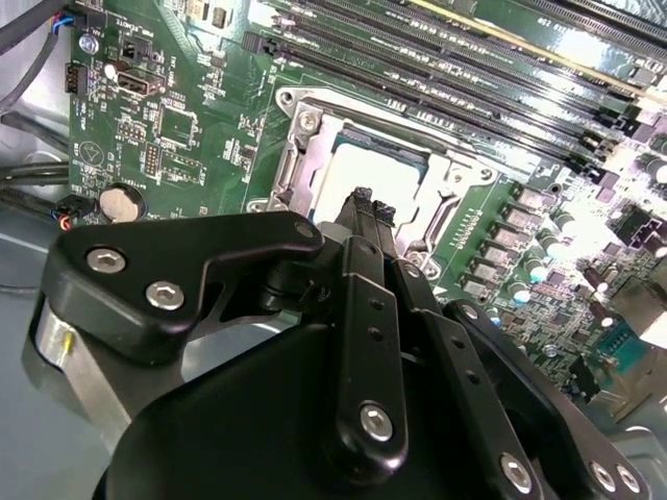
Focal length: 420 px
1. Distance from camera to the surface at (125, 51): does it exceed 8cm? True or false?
true
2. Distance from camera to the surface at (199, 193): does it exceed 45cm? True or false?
false
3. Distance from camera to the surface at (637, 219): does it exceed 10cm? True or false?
true
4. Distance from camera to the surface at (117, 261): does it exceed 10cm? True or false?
false
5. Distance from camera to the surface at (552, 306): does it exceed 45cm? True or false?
false
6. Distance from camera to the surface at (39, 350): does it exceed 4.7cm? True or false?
true
